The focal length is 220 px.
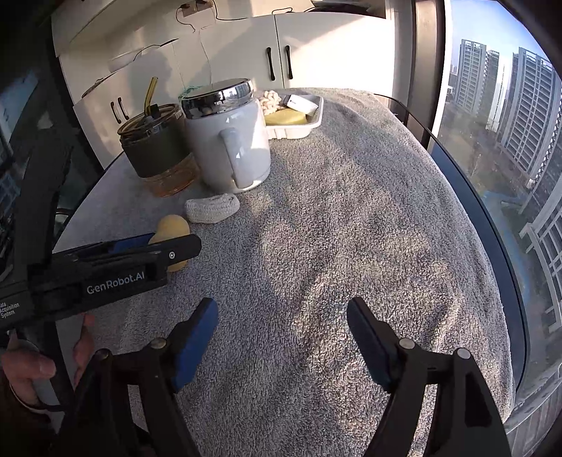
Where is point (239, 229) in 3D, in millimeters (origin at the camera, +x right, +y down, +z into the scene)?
(-40, 1, 207)

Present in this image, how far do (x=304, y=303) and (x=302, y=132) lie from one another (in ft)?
0.83

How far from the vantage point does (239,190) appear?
0.792 ft

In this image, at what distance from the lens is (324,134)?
32.3 centimetres

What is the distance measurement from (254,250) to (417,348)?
148 mm

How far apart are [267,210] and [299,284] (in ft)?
0.29

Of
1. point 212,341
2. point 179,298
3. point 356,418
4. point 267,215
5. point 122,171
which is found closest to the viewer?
point 356,418

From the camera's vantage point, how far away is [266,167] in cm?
24.7

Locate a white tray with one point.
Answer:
[314, 120]

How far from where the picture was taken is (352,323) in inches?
3.92

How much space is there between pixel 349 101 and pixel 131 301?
0.57m

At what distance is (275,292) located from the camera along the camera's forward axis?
162mm

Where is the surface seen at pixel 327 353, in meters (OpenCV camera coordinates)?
(0.032, 0.084, 0.126)

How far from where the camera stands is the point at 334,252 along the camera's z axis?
0.582ft

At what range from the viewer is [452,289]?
13.8cm

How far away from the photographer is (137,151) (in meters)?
0.20

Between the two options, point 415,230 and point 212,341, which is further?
point 415,230

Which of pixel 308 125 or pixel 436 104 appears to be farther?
pixel 436 104
